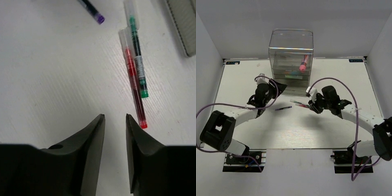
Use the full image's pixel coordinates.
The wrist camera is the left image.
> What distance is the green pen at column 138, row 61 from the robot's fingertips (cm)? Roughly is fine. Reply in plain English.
Close to 10 cm.
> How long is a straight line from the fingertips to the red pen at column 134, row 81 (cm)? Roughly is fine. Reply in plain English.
Estimated at 9 cm.
